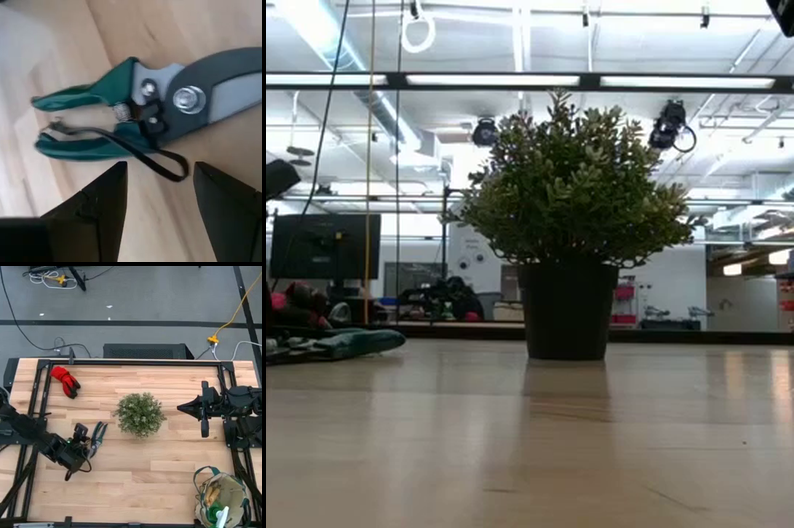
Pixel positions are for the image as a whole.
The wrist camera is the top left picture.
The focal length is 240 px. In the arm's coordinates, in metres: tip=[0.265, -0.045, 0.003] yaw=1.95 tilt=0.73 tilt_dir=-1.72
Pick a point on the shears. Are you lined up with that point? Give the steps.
Shears: pixel (182, 103)
Spot straight below the gripper: (173, 171)
Offset right in the picture ≈ 0.010 m
Offset up in the picture ≈ 0.033 m
Picture right, in the arm's axes = (cos(yaw), sin(yaw)) = (cos(1.95), sin(1.95)) = (-0.370, 0.929)
Picture up, in the arm's axes = (-sin(yaw), cos(yaw)) = (-0.929, -0.370)
Move = offset right × picture right + offset up × picture up = 0.010 × (-0.370, 0.929) + 0.033 × (-0.929, -0.370) = (-0.034, -0.003) m
Target = tip + move = (0.265, -0.045) + (-0.034, -0.003) = (0.231, -0.048) m
Length of the move = √((-0.034)² + (-0.003)²) = 0.034 m
Lined up (within 0.02 m)? 0.034 ≥ 0.02, so no
